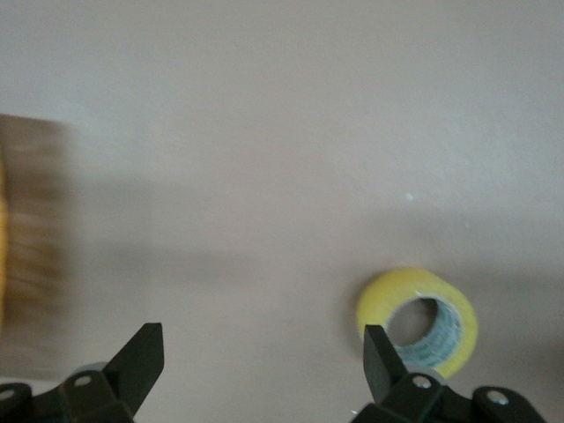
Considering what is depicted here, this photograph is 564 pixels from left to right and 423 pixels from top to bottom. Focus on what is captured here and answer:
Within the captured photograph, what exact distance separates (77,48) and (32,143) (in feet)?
0.354

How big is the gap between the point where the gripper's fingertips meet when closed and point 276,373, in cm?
25.1

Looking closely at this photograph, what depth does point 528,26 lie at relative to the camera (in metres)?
0.343

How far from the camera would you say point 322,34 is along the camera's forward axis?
13.50 inches

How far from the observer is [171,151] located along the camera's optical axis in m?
0.356

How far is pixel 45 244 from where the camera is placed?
1.190 ft

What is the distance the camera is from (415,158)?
14.09 inches

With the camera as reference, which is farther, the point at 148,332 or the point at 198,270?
the point at 198,270

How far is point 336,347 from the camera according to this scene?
38.3 centimetres

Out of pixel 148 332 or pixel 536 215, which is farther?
pixel 536 215

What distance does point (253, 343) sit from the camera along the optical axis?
382 mm

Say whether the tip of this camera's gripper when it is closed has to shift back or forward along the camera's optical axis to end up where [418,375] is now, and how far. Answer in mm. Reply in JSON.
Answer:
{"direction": "back", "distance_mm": 57}

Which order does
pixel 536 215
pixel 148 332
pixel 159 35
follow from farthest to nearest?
1. pixel 536 215
2. pixel 159 35
3. pixel 148 332

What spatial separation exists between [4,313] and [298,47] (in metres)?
0.422

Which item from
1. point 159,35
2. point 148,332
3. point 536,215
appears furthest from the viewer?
point 536,215

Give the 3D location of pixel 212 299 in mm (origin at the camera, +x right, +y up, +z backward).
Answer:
(-79, -92, -375)

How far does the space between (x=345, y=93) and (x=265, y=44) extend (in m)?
0.095

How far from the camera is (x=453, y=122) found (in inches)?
13.92

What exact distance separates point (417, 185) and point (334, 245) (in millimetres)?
108

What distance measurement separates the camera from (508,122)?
354 mm

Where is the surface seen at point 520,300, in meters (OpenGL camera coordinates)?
(0.263, -0.095, -0.377)

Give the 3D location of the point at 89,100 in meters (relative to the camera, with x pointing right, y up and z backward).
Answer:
(-0.201, 0.118, -0.348)

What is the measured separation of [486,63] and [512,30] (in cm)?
4.0

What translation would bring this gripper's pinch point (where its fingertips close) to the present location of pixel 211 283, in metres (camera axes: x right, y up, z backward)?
(-0.069, -0.012, -0.209)

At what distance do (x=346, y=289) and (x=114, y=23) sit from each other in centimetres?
36.6

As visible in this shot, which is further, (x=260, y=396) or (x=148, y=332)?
(x=260, y=396)

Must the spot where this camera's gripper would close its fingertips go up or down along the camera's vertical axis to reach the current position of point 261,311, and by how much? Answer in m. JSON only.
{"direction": "down", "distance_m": 0.044}
